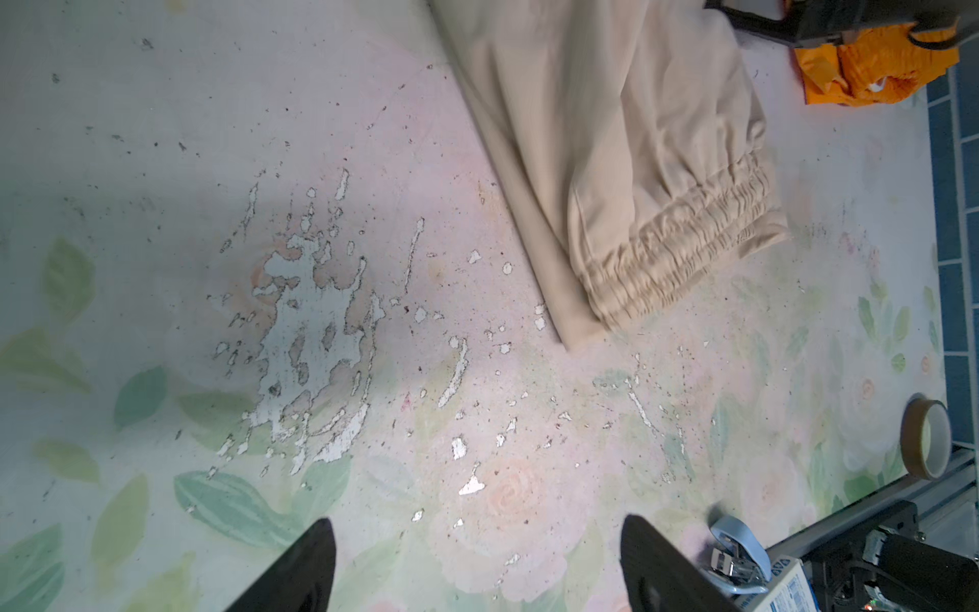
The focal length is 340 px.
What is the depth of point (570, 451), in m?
0.238
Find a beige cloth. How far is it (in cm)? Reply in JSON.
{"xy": [610, 94], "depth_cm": 19.4}
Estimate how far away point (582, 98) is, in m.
0.198
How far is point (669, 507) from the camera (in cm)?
27.4
